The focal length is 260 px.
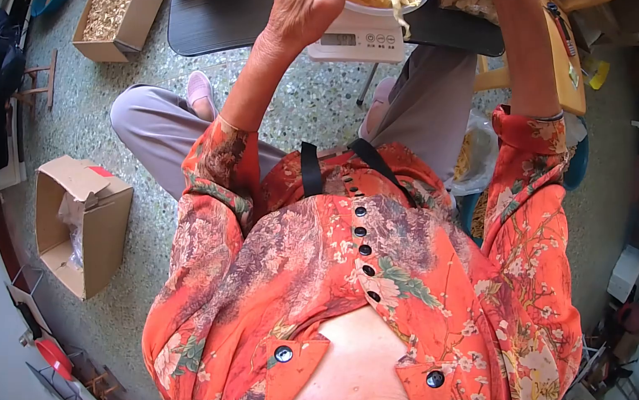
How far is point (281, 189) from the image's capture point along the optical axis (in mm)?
415

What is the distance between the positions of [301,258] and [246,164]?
136 millimetres

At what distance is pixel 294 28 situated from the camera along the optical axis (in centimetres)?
18.8

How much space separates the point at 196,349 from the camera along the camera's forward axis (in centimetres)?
14.9

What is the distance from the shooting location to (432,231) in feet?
0.863

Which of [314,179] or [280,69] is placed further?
[314,179]

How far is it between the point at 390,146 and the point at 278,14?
0.315m

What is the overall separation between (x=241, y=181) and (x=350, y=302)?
21.8cm

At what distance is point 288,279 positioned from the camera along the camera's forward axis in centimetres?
24.3

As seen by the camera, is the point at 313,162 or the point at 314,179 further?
the point at 313,162

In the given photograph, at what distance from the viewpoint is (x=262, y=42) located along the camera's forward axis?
0.692 feet

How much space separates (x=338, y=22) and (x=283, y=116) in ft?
1.814

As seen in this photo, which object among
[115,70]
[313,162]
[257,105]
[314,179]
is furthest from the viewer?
[115,70]

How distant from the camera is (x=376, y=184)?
36.9 centimetres

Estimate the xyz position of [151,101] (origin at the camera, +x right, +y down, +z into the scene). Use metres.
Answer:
(-0.274, -0.158, 0.329)

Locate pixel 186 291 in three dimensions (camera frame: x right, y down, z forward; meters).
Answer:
(-0.122, 0.086, 0.203)

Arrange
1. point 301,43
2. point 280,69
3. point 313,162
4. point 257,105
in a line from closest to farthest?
point 301,43, point 280,69, point 257,105, point 313,162

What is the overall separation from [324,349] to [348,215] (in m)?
0.156

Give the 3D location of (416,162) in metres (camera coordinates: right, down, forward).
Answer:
(0.171, -0.063, 0.424)

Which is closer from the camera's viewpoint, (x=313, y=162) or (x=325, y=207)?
(x=325, y=207)

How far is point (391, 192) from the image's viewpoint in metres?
0.361

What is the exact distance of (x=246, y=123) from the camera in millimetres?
264

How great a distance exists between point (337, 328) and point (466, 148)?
0.875 meters
